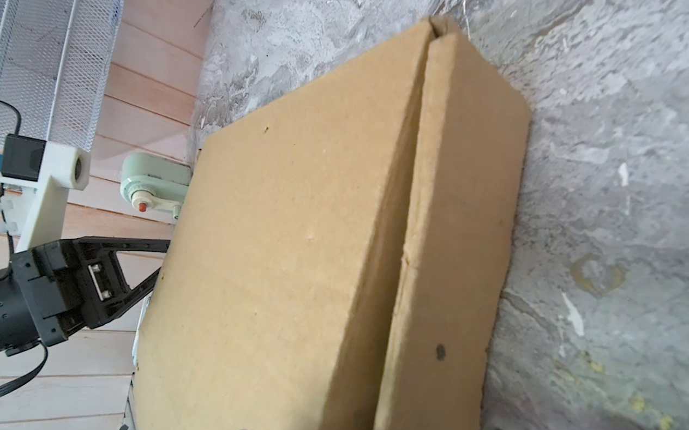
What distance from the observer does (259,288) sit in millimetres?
155

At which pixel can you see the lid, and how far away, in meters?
(293, 261), 0.139 meters

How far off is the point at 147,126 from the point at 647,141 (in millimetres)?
779

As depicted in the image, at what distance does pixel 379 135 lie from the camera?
0.380 feet

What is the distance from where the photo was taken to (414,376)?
0.101 m

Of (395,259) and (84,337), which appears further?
(84,337)

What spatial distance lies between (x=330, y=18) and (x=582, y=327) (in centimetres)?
26.7

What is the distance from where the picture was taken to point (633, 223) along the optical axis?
0.100m

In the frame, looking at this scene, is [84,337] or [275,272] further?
[84,337]

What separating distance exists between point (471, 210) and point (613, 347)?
0.178ft

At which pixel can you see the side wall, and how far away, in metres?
[458, 261], 0.111 metres

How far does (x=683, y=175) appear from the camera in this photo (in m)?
0.094

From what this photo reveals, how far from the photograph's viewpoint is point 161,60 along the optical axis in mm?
731

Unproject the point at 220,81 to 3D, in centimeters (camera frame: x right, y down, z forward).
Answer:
(-17.4, -17.6, 55.0)

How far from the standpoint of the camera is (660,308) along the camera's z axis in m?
0.091

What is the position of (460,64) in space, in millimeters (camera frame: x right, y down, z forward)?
(34, -40, 106)

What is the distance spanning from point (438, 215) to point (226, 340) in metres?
0.115

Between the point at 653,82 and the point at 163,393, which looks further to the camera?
the point at 163,393

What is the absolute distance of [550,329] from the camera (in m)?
0.112
